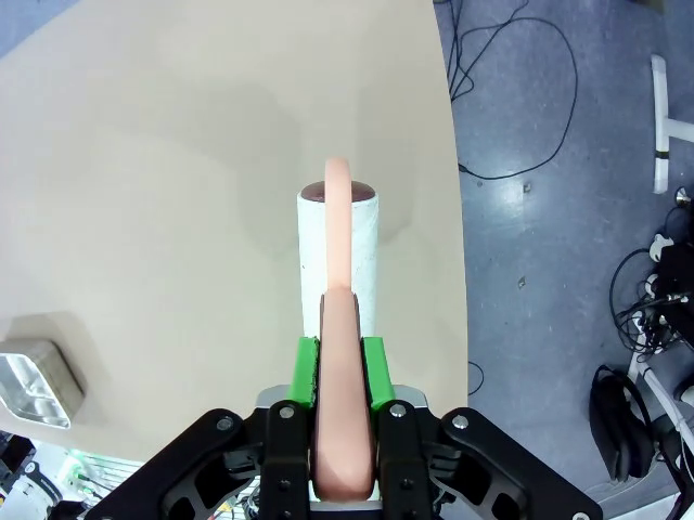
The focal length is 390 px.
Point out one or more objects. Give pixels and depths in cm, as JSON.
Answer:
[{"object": "table", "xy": [163, 164], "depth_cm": 32.2}, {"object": "roller", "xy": [338, 254], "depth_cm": 17.0}]

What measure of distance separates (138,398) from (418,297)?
378mm

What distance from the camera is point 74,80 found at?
29.0 centimetres

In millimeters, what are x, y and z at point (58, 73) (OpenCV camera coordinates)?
(-297, -198, 285)

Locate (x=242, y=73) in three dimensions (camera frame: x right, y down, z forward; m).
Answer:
(-0.088, -0.159, 0.288)

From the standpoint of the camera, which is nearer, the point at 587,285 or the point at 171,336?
the point at 171,336

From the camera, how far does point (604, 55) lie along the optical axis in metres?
0.968

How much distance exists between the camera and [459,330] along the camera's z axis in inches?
14.55

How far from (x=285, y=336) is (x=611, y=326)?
59.75 inches

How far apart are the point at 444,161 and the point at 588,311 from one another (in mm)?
1370

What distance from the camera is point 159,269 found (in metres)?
0.364

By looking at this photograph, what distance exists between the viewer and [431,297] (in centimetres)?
35.7

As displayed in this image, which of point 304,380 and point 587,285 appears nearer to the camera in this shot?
point 304,380

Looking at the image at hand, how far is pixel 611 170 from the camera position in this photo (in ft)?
3.686

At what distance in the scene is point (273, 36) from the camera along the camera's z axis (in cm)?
27.5

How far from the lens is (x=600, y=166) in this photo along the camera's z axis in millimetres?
1124

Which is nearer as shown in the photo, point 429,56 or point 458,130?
point 429,56

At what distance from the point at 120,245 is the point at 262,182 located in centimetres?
17.2
